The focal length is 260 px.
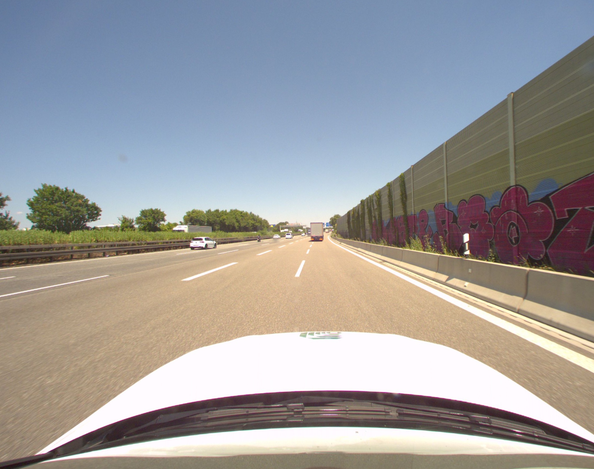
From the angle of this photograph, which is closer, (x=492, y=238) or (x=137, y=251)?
(x=492, y=238)

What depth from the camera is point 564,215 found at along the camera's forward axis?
5657 mm

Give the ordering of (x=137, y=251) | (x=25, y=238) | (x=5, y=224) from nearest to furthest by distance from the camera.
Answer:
(x=25, y=238), (x=137, y=251), (x=5, y=224)

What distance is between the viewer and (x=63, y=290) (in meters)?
8.43

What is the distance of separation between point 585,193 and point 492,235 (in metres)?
3.11

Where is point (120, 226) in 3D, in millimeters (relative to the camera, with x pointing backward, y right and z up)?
(-56499, -36067, 1640)

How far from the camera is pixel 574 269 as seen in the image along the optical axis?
5420 mm

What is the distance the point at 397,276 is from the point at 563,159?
5397 mm

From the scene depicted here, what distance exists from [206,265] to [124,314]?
8.92 m

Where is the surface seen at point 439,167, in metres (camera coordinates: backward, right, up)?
(-11.62, 6.76, 3.11)

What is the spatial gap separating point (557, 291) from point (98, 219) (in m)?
58.7

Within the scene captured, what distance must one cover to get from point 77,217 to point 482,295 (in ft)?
184

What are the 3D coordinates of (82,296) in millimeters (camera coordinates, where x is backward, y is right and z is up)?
(-7351, -5661, -1627)

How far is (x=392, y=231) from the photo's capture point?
19.6 metres

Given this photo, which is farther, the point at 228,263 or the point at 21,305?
the point at 228,263

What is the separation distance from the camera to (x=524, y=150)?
22.1 ft

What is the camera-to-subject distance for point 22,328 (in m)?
4.89

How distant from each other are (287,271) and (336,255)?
822 cm

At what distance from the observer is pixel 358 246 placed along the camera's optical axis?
24.2 meters

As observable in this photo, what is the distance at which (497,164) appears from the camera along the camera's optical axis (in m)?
7.80

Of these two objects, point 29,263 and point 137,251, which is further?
point 137,251

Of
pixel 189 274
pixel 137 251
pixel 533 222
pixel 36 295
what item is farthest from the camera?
pixel 137 251

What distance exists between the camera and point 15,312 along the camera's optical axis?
6.00m
